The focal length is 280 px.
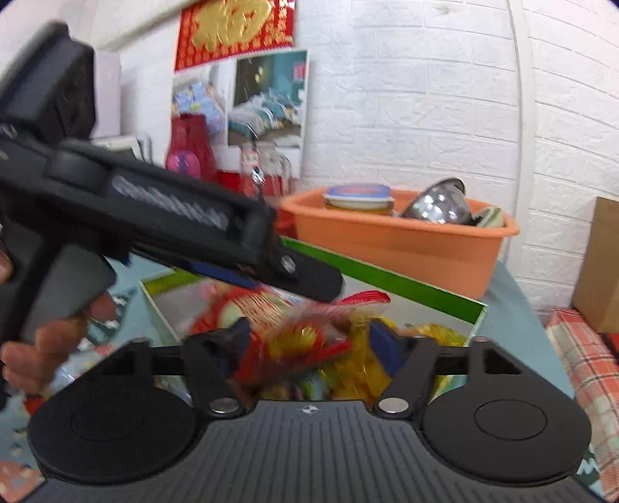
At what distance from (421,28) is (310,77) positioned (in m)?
0.258

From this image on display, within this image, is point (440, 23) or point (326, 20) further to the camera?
point (326, 20)

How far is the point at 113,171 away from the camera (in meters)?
0.066

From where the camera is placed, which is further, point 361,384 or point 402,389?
point 361,384

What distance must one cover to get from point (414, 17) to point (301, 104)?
0.308 m

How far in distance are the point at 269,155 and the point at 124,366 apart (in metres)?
0.503

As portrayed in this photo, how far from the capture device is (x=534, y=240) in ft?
1.518

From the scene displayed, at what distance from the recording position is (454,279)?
0.311 metres

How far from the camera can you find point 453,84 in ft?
1.422

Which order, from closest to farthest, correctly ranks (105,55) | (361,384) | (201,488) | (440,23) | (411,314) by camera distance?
(201,488), (361,384), (411,314), (440,23), (105,55)

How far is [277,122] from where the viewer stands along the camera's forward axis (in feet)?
1.824

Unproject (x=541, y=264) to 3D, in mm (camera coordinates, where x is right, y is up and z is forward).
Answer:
(491, -29, 469)

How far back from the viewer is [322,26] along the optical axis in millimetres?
474

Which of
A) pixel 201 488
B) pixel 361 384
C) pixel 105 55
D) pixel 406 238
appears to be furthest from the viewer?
pixel 105 55

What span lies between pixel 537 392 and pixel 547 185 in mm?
583

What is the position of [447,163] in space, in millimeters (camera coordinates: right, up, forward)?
(262, 168, 491)

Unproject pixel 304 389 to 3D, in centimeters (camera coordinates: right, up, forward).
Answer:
(-0.4, -8.2, 15.7)

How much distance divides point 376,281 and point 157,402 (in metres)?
0.270

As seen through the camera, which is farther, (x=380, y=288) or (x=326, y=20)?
(x=326, y=20)

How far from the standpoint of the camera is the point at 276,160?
53.5cm

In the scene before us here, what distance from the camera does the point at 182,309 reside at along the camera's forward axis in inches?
11.99

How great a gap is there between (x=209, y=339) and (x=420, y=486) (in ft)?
0.263

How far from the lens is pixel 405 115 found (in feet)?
1.608
